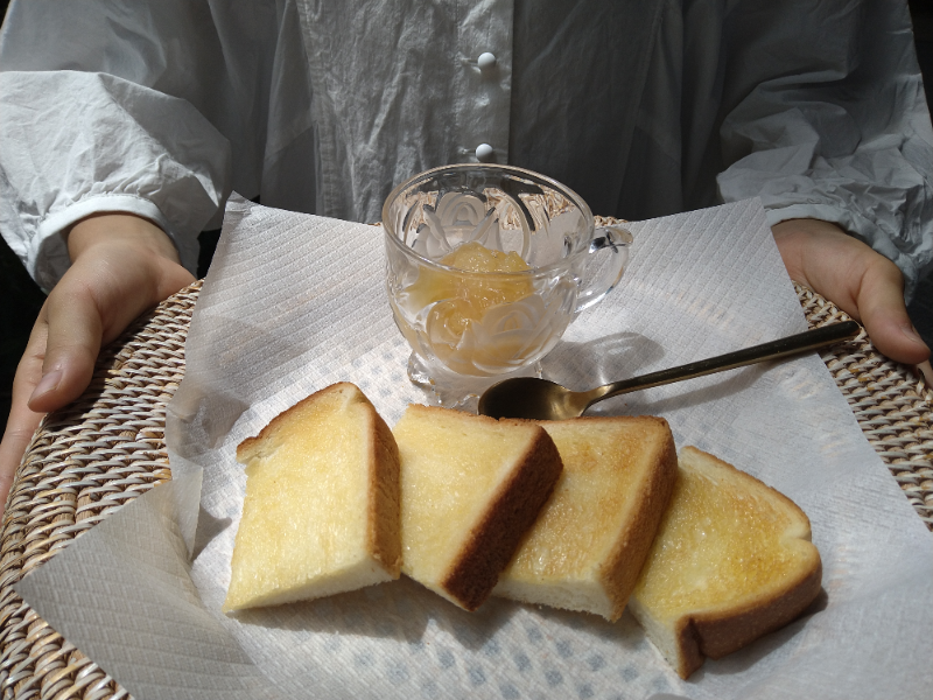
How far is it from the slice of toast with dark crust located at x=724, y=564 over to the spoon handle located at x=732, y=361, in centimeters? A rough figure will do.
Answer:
11 cm
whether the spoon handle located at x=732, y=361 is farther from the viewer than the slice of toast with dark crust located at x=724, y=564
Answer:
yes
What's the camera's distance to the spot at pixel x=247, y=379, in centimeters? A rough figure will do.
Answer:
38 cm
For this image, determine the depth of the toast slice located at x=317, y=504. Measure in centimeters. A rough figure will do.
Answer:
31 cm
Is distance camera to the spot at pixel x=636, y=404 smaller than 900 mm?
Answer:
yes
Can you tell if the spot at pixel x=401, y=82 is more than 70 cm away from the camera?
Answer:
no
